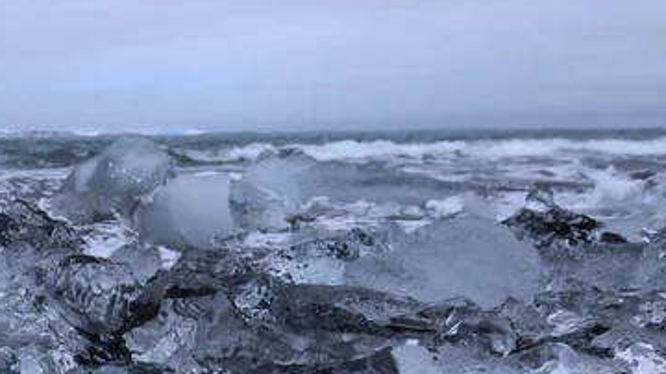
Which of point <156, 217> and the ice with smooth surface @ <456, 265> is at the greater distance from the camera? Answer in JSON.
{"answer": "point <156, 217>"}
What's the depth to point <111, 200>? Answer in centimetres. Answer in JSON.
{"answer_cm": 357.6}
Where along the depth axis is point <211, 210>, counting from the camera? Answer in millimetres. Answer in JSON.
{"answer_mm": 3087}
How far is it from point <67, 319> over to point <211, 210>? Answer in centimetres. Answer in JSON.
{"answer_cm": 123.3}
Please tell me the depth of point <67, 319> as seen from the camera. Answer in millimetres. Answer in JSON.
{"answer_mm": 1915}
